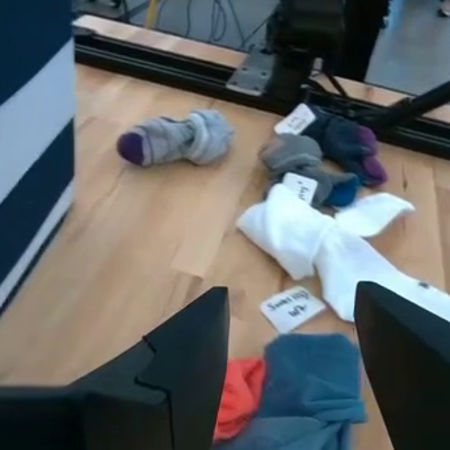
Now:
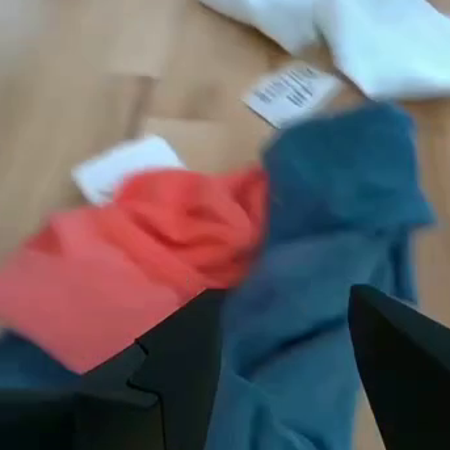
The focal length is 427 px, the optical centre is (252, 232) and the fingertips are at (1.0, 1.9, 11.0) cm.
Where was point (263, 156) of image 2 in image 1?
[264, 350]
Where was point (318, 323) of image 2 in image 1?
out of view
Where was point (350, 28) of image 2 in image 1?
[336, 271]
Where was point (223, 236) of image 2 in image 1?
[233, 404]
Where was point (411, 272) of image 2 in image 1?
out of view
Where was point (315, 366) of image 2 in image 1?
out of view
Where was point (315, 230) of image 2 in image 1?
[290, 413]
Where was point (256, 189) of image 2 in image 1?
[257, 373]
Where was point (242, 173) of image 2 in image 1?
[250, 360]
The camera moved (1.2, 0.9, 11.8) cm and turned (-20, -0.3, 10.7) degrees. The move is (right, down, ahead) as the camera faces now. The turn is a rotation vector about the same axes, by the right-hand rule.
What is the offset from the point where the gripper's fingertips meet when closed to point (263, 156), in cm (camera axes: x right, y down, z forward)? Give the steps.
Match in image 1: (264, 350)
Lens distortion: small
With the camera's turn undone = (264, 350) rotated by (20, 0.3, -10.7) degrees = (273, 195)
Shift in y = 195 - 156 = 39 px
Pixels from centre = 195 - 232 = -37 px
Depth = (focal length * move down - pixels from centre * move ahead) / shift = (427 * 0.9 - (-37) * 11.8) / 39 = (384.3 - (-436.6)) / 39 = 820.9 / 39 = 21.0 cm
Right of the camera = (x - centre x) * depth / focal length = (263 - 252) * 21.0 / 427 = 0.5 cm
Down from the camera = (y - centre y) * depth / focal length = (156 - 232) * 21.0 / 427 = -3.7 cm
From the fingertips = (right, down, depth) - fingertips = (0.5, -3.7, 21.0) - (1.0, 1.9, 11.0) = (-0.5, -5.6, 10.0) cm
Would the fingertips close on that exact spot? no
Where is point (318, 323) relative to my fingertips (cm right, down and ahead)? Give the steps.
Match in image 1: out of view, so can't triangulate
Depth ~ 15.2 cm
Right of the camera = (x - centre x) * depth / focal length = (318 - 252) * 15.2 / 427 = 2.3 cm
Down from the camera = (y - centre y) * depth / focal length = (323 - 232) * 15.2 / 427 = 3.2 cm
From the fingertips = (right, down, depth) - fingertips = (2.3, 3.2, 15.2) - (1.0, 1.9, 11.0) = (1.3, 1.3, 4.2) cm
Would the fingertips close on that exact spot? no
